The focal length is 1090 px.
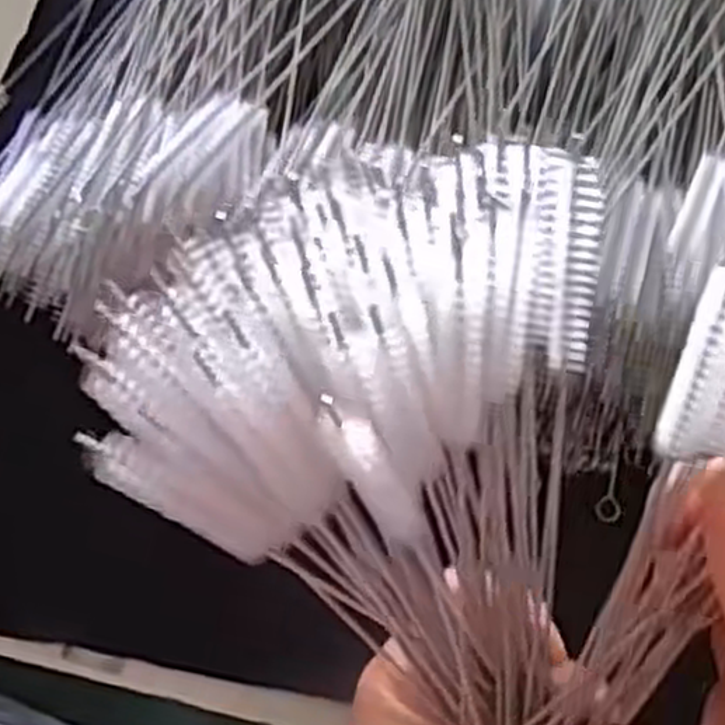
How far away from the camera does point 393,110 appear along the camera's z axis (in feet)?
1.34

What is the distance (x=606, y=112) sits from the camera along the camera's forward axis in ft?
1.31

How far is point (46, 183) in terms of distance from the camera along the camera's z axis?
1.371 ft

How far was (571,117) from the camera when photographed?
402mm

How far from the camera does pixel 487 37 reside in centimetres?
42.0

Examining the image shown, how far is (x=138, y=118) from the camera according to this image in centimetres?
41.7

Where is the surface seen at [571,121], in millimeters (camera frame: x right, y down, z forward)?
(79, -90, 401)

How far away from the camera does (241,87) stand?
413 millimetres

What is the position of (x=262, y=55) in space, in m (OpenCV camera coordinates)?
(-0.036, -0.117, 0.425)

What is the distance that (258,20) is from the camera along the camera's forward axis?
17.11 inches

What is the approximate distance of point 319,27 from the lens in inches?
17.02
